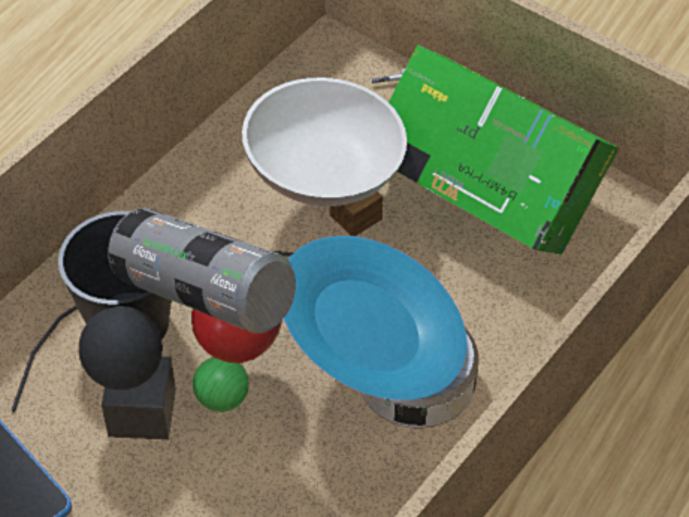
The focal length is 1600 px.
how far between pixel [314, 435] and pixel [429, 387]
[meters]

0.095 meters.

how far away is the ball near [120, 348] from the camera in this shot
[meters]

1.054 meters.

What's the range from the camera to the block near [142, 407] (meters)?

1.088 meters.

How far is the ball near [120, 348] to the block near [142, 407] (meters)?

0.055 meters.

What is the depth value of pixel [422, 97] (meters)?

1.209 meters.

